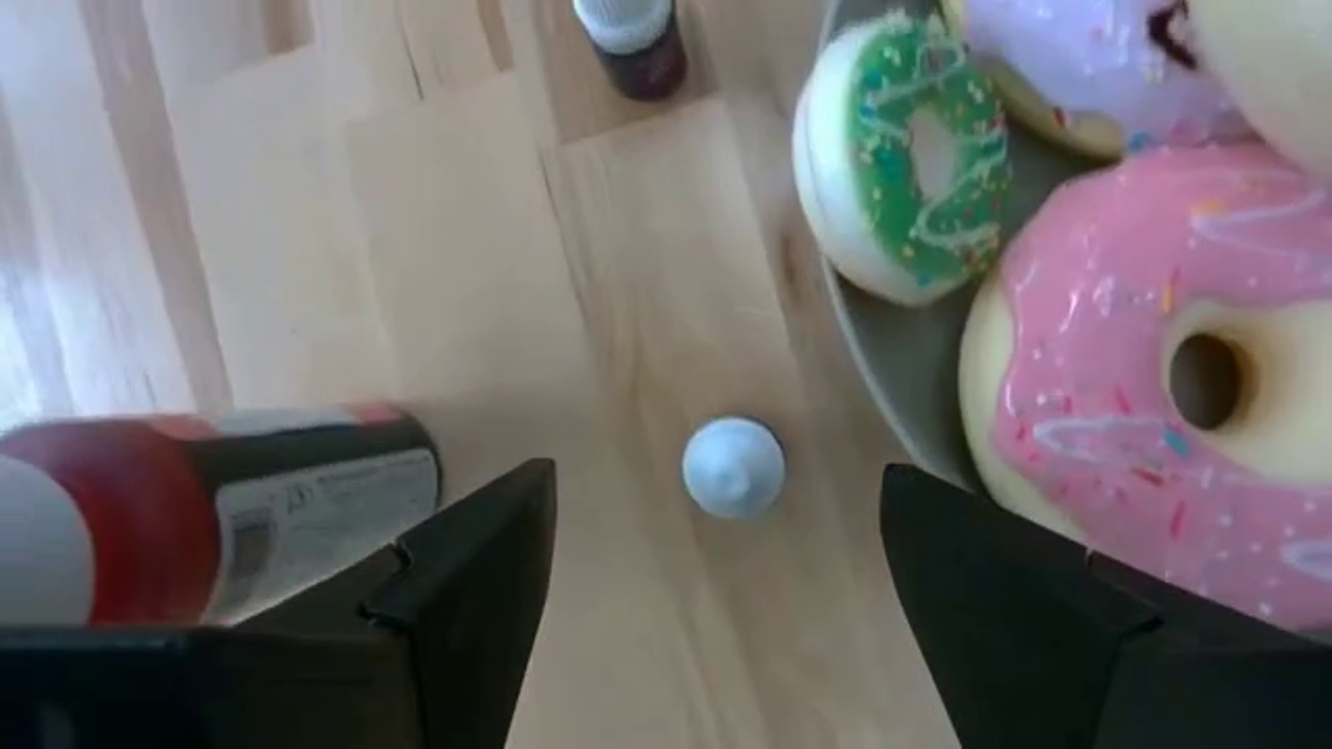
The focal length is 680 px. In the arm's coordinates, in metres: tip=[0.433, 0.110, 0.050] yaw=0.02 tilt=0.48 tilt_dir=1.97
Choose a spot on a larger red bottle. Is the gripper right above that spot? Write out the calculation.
Larger red bottle: pixel (209, 510)
Where the gripper would land: (733, 497)
Gap right in the image ~ -0.069 m
Gap up in the image ~ 0.000 m
Image right, in the arm's axes = (cos(yaw), sin(yaw)) = (cos(0.02), sin(0.02)) = (1.000, 0.020)
Image up, in the arm's axes = (-sin(yaw), cos(yaw)) = (-0.020, 1.000)
Move = gap right * image right + gap up * image up = -0.069 * (1.000, 0.020) + 0.000 * (-0.020, 1.000) = (-0.069, -0.001) m
Target = tip + move = (0.433, 0.110) + (-0.069, -0.001) = (0.364, 0.109) m
Length of the move = sqrt((-0.069)**2 + (-0.001)**2) = 0.069 m
Lined up (within 0.02 m)? 0.069 >= 0.02, so no
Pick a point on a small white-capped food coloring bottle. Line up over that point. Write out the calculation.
Small white-capped food coloring bottle: pixel (733, 467)
Where the gripper would land: (733, 497)
Gap right in the image ~ 0.000 m
Gap up in the image ~ 0.005 m
Image right, in the arm's axes = (cos(yaw), sin(yaw)) = (cos(0.02), sin(0.02)) = (1.000, 0.020)
Image up, in the arm's axes = (-sin(yaw), cos(yaw)) = (-0.020, 1.000)
Move = gap right * image right + gap up * image up = 0.000 * (1.000, 0.020) + 0.005 * (-0.020, 1.000) = (0.000, 0.005) m
Target = tip + move = (0.433, 0.110) + (0.000, 0.005) = (0.433, 0.115) m
Length of the move = sqrt(0.000**2 + 0.005**2) = 0.005 m
Lined up already (within 0.02 m)? 0.005 < 0.02, so yes
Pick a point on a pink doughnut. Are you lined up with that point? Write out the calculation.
Pink doughnut: pixel (1166, 396)
Where the gripper would land: (733, 497)
Gap right in the image ~ 0.069 m
Gap up in the image ~ 0.017 m
Image right, in the arm's axes = (cos(yaw), sin(yaw)) = (cos(0.02), sin(0.02)) = (1.000, 0.020)
Image up, in the arm's axes = (-sin(yaw), cos(yaw)) = (-0.020, 1.000)
Move = gap right * image right + gap up * image up = 0.069 * (1.000, 0.020) + 0.017 * (-0.020, 1.000) = (0.069, 0.018) m
Target = tip + move = (0.433, 0.110) + (0.069, 0.018) = (0.502, 0.128) m
Length of the move = sqrt(0.069**2 + 0.018**2) = 0.071 m
Lined up (within 0.02 m)? 0.071 >= 0.02, so no
